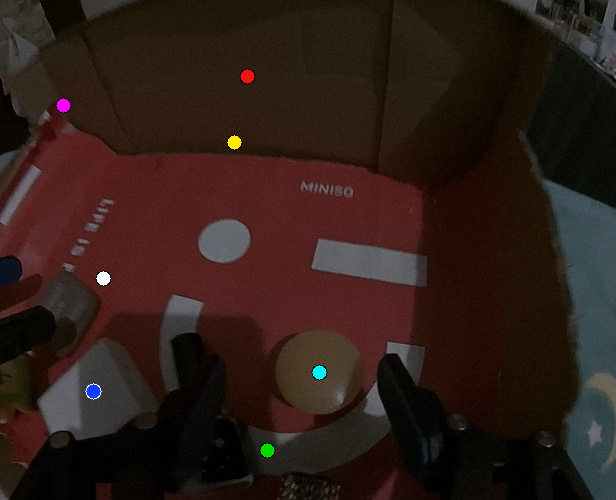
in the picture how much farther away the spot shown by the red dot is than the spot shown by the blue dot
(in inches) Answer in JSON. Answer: {"estimate_in": 2.6}
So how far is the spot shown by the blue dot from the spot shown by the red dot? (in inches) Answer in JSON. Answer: {"estimate_in": 7.6}
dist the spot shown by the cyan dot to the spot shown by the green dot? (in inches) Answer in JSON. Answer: {"estimate_in": 1.8}
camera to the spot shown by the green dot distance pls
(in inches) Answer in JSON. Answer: {"estimate_in": 4.7}
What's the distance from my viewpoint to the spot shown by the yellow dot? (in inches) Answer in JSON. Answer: {"estimate_in": 8.8}
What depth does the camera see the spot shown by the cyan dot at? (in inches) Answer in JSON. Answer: {"estimate_in": 4.9}
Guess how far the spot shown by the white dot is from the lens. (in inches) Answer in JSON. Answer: {"estimate_in": 6.9}
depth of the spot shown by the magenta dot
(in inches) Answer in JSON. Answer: {"estimate_in": 8.0}
